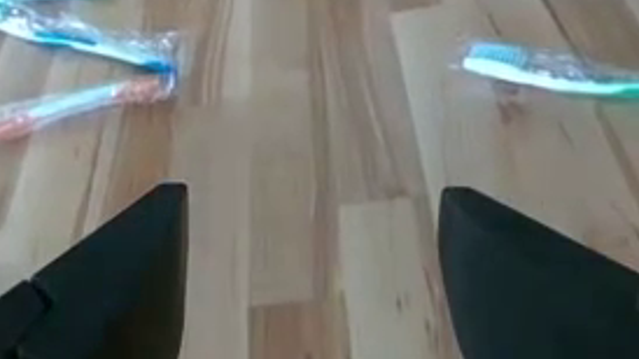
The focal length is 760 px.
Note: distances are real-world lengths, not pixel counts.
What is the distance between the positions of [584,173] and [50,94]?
1.026 feet

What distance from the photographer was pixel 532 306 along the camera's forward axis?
0.084 meters

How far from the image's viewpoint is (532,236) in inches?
3.55

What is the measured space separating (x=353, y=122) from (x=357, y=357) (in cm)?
13.6

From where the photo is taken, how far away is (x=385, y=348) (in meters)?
0.322

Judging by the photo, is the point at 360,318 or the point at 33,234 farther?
the point at 33,234

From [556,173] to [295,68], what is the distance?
160 millimetres

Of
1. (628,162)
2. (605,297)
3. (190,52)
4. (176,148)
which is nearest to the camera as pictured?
(605,297)

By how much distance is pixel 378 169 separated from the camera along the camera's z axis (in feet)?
1.261

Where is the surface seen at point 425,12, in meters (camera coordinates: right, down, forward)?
(0.064, -0.102, 0.460)

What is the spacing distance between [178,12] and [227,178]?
161 millimetres

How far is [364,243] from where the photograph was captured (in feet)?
1.168

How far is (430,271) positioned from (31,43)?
324 mm

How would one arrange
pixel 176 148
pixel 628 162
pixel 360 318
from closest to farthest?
pixel 360 318 < pixel 628 162 < pixel 176 148

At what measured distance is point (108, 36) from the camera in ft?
1.612

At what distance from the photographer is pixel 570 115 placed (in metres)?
0.388

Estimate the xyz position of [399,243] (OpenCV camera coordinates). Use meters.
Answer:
(0.036, 0.028, 0.354)

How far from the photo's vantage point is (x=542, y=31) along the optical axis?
17.02 inches

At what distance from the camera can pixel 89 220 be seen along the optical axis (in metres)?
0.391

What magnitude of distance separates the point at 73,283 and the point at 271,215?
30.2cm

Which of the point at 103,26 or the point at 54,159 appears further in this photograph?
the point at 103,26

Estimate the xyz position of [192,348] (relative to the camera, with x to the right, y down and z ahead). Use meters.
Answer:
(-0.056, 0.073, 0.335)

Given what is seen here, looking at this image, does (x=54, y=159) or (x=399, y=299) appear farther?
(x=54, y=159)
